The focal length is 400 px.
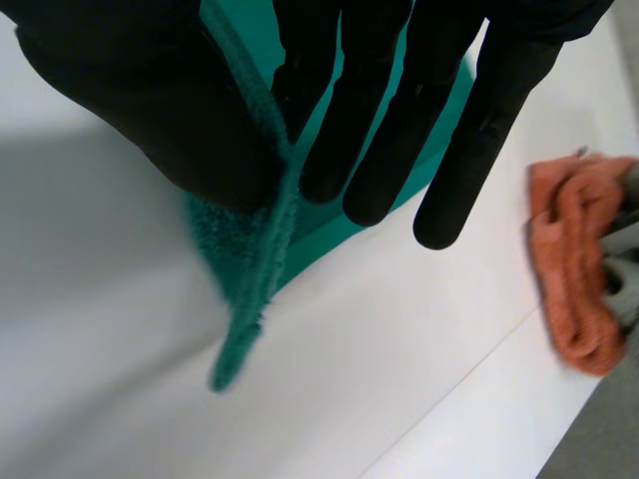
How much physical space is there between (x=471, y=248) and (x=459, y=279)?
0.031 m

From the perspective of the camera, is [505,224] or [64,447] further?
[505,224]

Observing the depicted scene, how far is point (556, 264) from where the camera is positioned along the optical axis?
0.350m

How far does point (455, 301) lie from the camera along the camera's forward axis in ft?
1.012

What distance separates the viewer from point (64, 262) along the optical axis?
17.2 cm

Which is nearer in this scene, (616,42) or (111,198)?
(111,198)

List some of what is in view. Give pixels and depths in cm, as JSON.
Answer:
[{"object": "orange cloth", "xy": [574, 270], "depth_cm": 34.7}]

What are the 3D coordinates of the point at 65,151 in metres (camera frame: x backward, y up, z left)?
(-0.176, 0.038, 0.113)

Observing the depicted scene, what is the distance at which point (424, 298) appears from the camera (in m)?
0.289

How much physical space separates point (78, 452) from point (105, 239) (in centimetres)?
9.3

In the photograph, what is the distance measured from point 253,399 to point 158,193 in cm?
11.9

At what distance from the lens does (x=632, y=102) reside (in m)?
0.598

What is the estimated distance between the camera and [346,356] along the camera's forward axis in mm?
247

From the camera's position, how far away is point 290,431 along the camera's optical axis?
22.1cm

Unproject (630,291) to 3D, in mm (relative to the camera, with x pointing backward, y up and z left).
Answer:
(-303, -43, -245)

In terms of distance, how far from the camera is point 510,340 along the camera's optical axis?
344 mm

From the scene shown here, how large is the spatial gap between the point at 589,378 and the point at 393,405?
28.8 cm

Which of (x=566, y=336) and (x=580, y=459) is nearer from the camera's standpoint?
(x=566, y=336)
